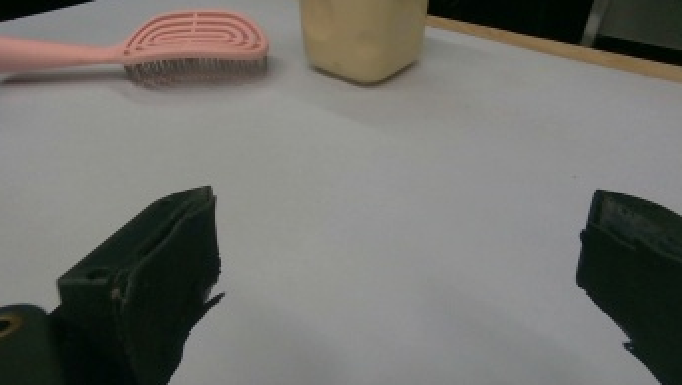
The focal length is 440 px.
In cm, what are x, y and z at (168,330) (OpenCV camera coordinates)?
(-2.9, 2.3, 7.3)

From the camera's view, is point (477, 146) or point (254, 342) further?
point (477, 146)

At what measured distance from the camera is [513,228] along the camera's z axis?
0.705 feet

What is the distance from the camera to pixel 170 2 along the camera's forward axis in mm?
536

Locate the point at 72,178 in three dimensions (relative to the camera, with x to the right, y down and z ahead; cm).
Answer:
(-15.7, -0.8, 25.7)

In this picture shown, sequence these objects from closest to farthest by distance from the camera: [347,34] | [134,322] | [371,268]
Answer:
[134,322], [371,268], [347,34]

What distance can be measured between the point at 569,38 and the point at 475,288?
172.5cm

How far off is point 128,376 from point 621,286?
8.5 centimetres

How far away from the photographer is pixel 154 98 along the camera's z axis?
1.101 feet

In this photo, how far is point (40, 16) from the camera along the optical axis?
1.647ft

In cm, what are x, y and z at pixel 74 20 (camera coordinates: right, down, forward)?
(-29.9, -19.3, 49.1)

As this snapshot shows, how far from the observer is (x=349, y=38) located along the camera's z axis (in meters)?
0.320

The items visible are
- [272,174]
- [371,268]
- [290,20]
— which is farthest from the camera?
[290,20]

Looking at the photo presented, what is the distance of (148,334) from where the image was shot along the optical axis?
0.067 metres

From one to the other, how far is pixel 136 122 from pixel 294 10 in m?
0.272

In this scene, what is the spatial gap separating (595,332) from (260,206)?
165 mm

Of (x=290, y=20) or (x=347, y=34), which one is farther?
(x=290, y=20)

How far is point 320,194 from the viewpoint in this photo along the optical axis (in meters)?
0.240

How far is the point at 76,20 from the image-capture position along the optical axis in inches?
19.32

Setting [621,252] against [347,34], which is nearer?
[621,252]

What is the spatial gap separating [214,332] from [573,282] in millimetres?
154

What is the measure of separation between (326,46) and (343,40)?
0.021 m

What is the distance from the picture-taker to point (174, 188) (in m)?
0.247
